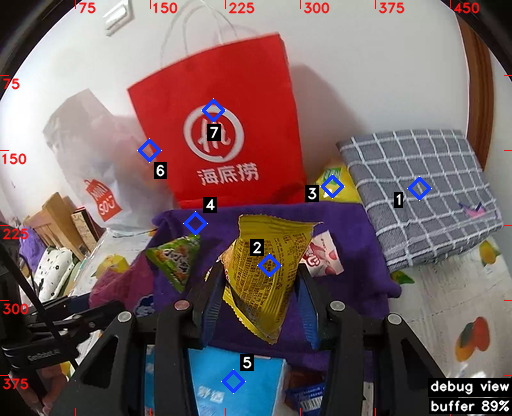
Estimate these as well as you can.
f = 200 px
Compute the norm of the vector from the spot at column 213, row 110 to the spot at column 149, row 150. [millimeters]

~197 millimetres

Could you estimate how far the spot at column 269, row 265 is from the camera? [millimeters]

~102 millimetres

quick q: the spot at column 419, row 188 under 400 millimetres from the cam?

yep

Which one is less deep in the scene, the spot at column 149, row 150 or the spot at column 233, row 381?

the spot at column 233, row 381

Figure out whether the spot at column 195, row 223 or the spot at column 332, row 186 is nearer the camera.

the spot at column 332, row 186

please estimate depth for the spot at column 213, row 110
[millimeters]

~218 millimetres

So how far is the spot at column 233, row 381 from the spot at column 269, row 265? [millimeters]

~100 millimetres

